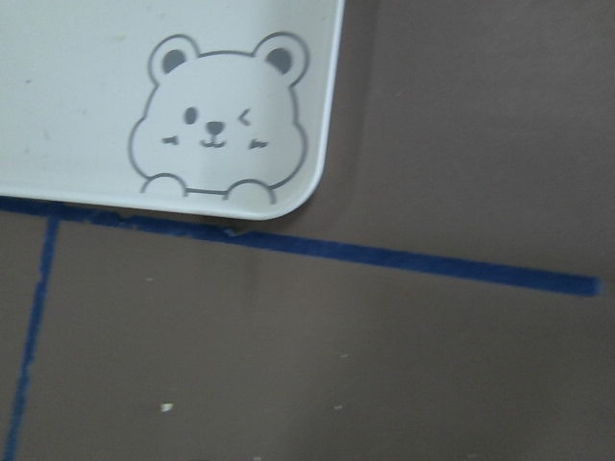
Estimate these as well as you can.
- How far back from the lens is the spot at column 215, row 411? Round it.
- Around 26 cm
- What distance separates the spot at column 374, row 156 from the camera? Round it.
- Around 25 cm
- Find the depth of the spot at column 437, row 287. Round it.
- Around 23 cm
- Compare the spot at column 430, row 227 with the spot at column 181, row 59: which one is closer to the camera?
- The spot at column 430, row 227
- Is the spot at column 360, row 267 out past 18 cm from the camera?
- Yes
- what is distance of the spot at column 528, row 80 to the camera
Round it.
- Around 23 cm
